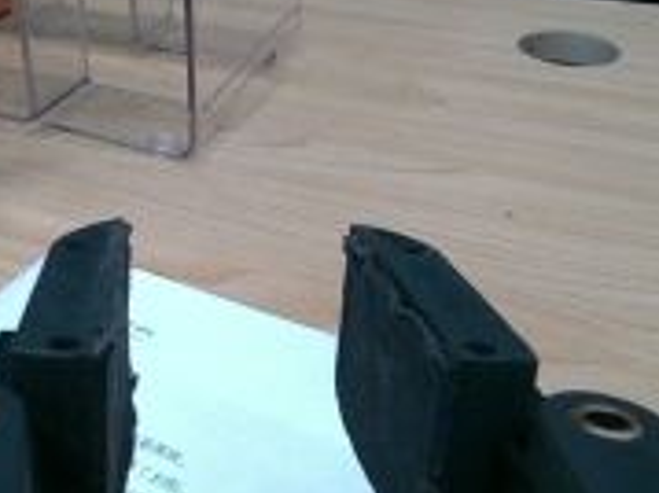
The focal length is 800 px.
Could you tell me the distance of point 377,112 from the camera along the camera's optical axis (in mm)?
383

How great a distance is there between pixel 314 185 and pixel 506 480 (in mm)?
251

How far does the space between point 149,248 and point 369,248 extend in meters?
0.196

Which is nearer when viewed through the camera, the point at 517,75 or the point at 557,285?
the point at 557,285

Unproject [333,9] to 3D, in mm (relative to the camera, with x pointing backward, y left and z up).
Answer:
(-493, 0, 143)

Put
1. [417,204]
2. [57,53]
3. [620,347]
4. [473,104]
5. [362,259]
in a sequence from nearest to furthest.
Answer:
[362,259]
[620,347]
[417,204]
[57,53]
[473,104]

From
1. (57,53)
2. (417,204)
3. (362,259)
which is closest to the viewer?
(362,259)

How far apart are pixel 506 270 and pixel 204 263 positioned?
0.103 m

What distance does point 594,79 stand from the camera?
1.387ft

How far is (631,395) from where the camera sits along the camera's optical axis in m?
0.242

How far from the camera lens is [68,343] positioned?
2.99 inches

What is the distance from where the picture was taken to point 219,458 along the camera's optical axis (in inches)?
6.31

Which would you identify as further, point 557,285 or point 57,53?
point 57,53

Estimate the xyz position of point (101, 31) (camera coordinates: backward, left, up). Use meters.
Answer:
(-0.435, 0.128, 0.121)

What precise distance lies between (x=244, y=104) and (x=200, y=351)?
0.219 meters

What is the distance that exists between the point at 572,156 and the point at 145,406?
24.2cm

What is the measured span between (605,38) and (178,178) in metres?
0.263

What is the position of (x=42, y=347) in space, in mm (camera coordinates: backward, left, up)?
(-73, 28, -10)

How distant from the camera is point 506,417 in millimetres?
80

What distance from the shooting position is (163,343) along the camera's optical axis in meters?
0.186

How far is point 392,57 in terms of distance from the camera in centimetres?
43.6

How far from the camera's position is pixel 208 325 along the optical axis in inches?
7.60

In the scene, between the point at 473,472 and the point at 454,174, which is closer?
the point at 473,472
